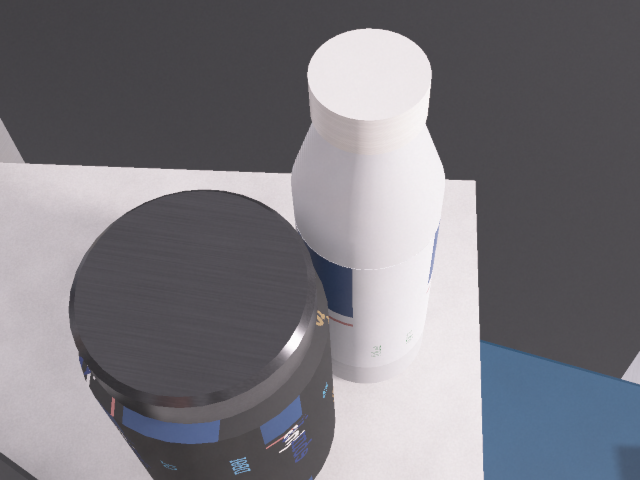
- depth diff point (512, 51) - the jar at (208, 339) (inches): 15.6
- depth to the bottle at (370, 198) (inches): 8.6
- point (378, 104) depth (inches): 7.8
- point (586, 457) or point (98, 347) farther away: point (586, 457)
- point (217, 200) distance from viewpoint (inches): 9.1
- distance from camera to point (239, 247) (inches): 8.7
- depth at point (313, 186) (inches): 8.9
